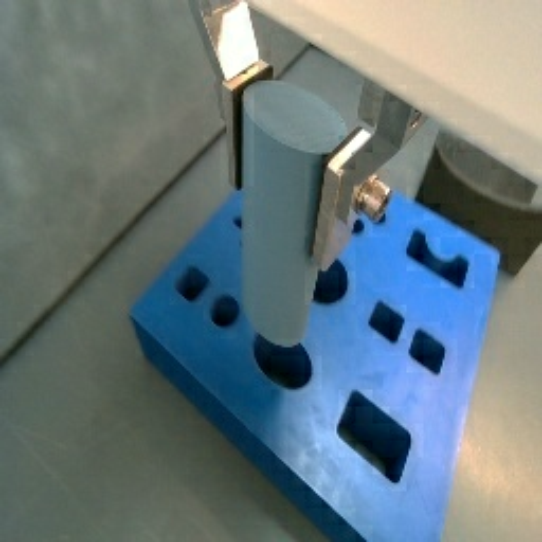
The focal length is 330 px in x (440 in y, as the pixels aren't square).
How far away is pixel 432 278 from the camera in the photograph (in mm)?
283

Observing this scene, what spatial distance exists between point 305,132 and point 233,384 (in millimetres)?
148

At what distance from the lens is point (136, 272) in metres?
0.33

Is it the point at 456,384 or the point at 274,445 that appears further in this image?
the point at 456,384

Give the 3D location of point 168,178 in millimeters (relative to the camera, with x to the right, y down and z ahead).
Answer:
(-114, -84, 390)

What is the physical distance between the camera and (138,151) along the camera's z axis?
1.201 ft

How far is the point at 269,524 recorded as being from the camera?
0.23 meters

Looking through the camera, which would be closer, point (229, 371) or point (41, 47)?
point (229, 371)

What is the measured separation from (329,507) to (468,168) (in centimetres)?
35.8

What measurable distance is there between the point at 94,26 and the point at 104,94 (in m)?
0.05

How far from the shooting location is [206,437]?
258mm

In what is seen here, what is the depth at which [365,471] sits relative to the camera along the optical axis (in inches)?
8.04

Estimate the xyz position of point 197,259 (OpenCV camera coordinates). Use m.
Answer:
(-0.056, -0.009, 0.279)

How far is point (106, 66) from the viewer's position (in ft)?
1.13

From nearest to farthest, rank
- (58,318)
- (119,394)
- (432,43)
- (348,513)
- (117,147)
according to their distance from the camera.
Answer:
(432,43) → (348,513) → (119,394) → (58,318) → (117,147)

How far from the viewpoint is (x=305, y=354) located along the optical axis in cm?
24.5

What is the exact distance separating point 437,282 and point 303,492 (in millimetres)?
172

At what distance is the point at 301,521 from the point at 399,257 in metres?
0.18

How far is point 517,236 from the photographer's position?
0.34 meters

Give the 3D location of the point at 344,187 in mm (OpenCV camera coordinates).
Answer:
(27, -22, 113)

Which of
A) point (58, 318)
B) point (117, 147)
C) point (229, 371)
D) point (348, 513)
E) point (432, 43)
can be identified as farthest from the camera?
point (117, 147)

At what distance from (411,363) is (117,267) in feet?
0.91

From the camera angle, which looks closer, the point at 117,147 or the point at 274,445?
the point at 274,445
